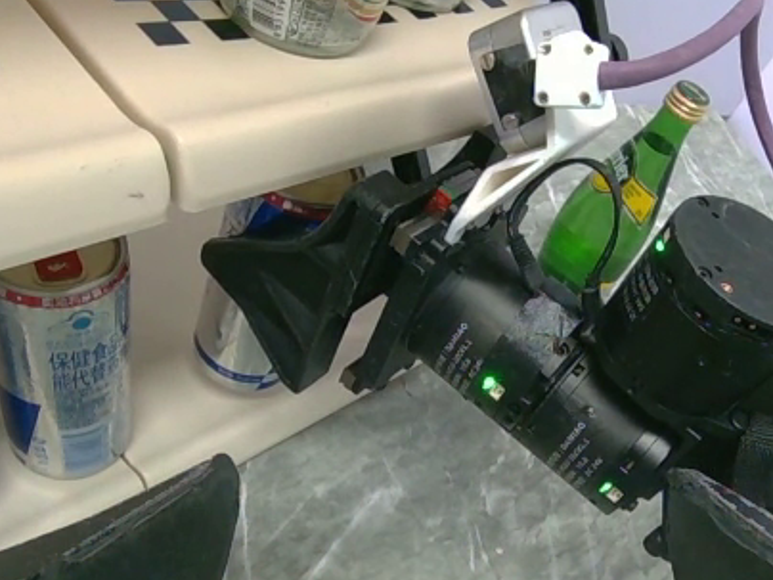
In a 180-degree rotated copy of this photo, is the gripper to the right of the bottle at column 578, row 236?
[A] yes
[B] no
A
If a fog effect that thickens with distance were added to this image, which of the bottle at column 578, row 236 or the top tier at column 249, row 119 would stay more clearly visible?
[A] the top tier
[B] the bottle
A
Turned a quarter turn counterclockwise, would the can at column 54, row 312 sit above the top tier at column 249, row 119 in the picture?
[A] yes
[B] no
B
If the photo were rotated 180 degrees, would the can at column 54, row 312 be to the right or left of the top tier at column 249, row 119?
[A] left
[B] right
B
Using a depth slice that isolates whichever of the can at column 54, row 312 and the bottle at column 578, row 236 is nearer, would the slice exclude the bottle at column 578, row 236?
[A] yes
[B] no
A
